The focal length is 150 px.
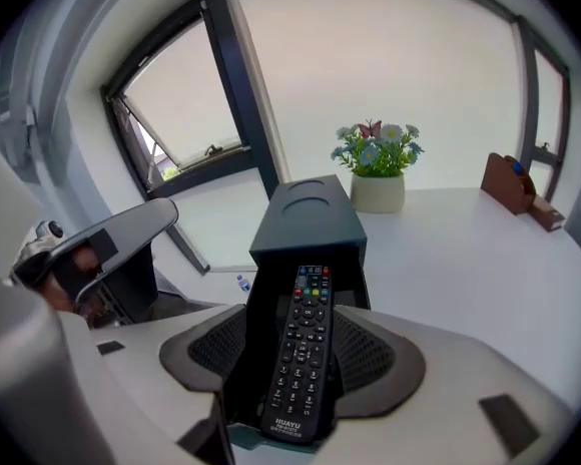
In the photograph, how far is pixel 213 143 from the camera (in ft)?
2.811

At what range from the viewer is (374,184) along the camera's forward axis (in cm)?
27.2

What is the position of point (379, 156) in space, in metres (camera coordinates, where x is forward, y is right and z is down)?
(0.233, 0.159, -0.136)

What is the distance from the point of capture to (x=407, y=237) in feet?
0.769

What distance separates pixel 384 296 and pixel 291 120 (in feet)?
2.240

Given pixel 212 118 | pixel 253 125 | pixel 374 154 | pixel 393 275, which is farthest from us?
pixel 212 118

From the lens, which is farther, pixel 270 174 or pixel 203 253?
pixel 203 253

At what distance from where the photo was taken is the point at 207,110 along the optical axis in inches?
26.21

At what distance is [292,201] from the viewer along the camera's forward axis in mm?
279

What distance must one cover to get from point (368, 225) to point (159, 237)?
4.203 ft

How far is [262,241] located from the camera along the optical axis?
0.663 feet

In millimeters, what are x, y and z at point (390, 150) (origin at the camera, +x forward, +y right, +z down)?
(224, 179, -147)

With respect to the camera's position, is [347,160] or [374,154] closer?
[374,154]

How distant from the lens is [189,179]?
0.717 metres

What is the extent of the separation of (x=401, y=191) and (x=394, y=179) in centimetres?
3.3

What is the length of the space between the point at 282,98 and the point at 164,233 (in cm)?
116.9

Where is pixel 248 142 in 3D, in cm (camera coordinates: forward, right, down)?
(56.5, -17.2, -37.4)

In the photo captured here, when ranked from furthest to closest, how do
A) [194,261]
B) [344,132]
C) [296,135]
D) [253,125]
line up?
[194,261], [296,135], [253,125], [344,132]

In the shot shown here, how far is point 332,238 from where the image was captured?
0.594 feet

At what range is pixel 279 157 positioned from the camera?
640mm

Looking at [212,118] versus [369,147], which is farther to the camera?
[212,118]

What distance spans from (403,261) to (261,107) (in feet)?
2.196

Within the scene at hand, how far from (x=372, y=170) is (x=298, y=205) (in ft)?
0.526
